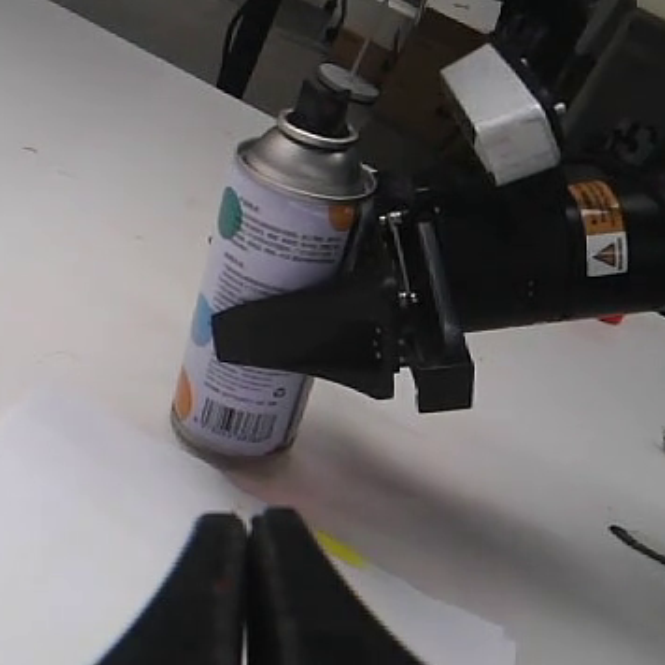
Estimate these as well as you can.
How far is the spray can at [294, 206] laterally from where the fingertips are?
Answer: Right 0.7 in
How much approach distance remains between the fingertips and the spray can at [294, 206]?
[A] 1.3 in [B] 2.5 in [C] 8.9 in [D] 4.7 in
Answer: C
